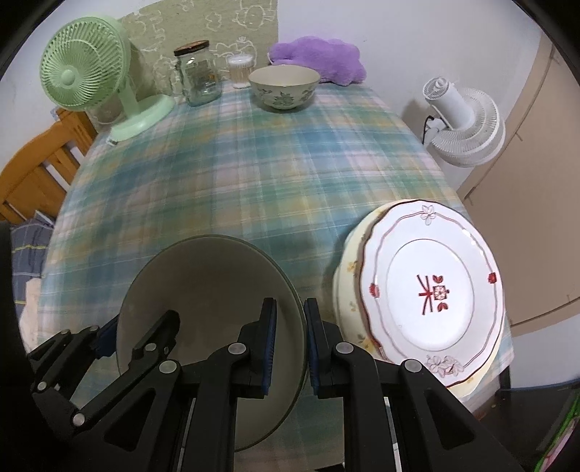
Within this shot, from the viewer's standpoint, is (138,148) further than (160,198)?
Yes

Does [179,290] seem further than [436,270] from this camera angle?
No

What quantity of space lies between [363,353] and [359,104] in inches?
18.04

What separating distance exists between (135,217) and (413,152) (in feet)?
1.430

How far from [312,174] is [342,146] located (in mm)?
82

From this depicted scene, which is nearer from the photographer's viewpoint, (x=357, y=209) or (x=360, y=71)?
(x=357, y=209)

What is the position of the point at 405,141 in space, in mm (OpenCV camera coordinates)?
(206, -188, 320)

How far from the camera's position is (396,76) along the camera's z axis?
1.520ft

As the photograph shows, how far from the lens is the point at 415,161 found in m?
0.297

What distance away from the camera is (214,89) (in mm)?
349

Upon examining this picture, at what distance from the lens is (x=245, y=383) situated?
0.211 feet

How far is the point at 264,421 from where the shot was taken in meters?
0.091

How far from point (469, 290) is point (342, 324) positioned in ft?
0.506

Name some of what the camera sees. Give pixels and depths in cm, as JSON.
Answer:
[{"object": "stacked plates", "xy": [431, 291], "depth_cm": 18.1}]

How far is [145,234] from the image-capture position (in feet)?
0.769

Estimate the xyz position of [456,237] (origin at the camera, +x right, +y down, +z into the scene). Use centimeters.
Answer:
(17.9, -1.2, 18.9)

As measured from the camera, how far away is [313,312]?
10.3 centimetres

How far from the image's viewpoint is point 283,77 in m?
0.328
